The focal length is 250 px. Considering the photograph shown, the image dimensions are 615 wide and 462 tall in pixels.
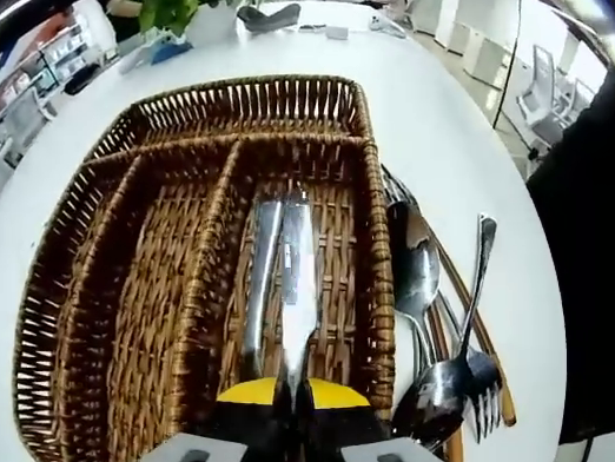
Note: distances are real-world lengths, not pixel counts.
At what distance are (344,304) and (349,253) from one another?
0.033 metres

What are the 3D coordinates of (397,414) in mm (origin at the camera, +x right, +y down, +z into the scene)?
(53, 100, 104)

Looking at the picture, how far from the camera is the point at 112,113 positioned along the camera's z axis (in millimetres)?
320

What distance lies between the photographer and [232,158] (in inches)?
5.75

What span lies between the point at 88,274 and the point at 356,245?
0.175 m

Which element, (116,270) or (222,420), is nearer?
(222,420)

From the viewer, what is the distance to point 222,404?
0.221ft

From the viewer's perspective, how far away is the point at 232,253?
0.479 feet

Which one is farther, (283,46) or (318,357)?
(283,46)

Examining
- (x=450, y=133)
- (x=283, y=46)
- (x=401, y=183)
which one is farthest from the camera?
(x=283, y=46)

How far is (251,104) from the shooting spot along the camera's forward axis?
8.83 inches

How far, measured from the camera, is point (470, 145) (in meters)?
0.239

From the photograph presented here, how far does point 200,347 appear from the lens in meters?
0.104

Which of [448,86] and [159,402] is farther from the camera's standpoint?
[448,86]

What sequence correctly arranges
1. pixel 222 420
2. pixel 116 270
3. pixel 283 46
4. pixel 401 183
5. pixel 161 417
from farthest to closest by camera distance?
pixel 283 46, pixel 401 183, pixel 116 270, pixel 161 417, pixel 222 420

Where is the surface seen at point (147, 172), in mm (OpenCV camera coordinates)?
(-128, -51, 168)

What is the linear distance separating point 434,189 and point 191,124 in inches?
10.04

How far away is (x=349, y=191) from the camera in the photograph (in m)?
0.177

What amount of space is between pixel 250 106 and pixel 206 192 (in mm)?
109

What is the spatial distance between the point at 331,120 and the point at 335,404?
0.765ft

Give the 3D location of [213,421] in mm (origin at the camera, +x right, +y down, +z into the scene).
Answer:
(-29, 59, 57)

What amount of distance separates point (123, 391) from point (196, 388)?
74 millimetres

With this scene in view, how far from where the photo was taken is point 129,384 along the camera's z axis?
0.107 m
